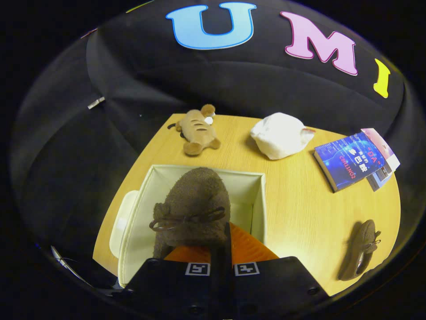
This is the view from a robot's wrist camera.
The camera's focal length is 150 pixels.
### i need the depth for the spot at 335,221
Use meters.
0.254 m

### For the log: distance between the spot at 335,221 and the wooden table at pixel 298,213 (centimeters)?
12.7 cm

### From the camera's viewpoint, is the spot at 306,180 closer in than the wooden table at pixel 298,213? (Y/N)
N

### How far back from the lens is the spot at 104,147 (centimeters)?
66.7 cm

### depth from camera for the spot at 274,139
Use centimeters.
35.5 cm

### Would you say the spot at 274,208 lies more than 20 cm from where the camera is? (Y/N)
Y

